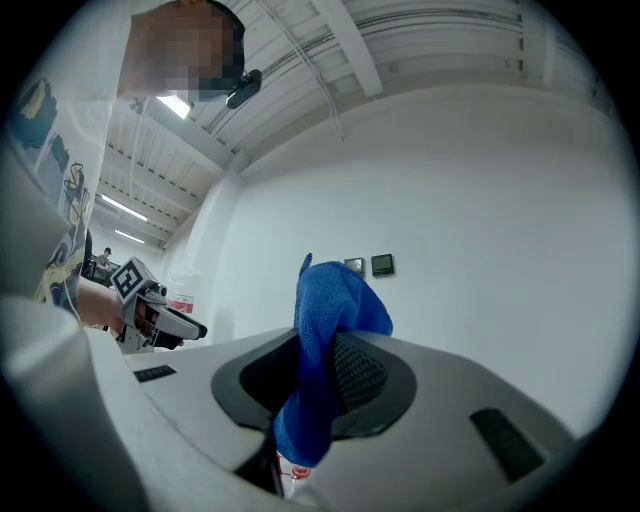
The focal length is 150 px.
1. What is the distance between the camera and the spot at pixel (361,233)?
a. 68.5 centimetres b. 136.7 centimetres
a. 68.5 centimetres
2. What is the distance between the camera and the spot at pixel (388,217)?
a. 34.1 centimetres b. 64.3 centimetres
b. 64.3 centimetres
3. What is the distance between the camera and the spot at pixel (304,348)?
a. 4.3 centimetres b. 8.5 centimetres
b. 8.5 centimetres
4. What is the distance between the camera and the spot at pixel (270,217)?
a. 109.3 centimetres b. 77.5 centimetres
a. 109.3 centimetres
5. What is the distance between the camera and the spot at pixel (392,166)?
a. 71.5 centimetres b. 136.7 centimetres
a. 71.5 centimetres
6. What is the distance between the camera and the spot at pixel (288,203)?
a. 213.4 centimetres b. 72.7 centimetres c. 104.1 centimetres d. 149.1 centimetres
c. 104.1 centimetres
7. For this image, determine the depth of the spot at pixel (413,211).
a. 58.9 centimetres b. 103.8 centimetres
a. 58.9 centimetres
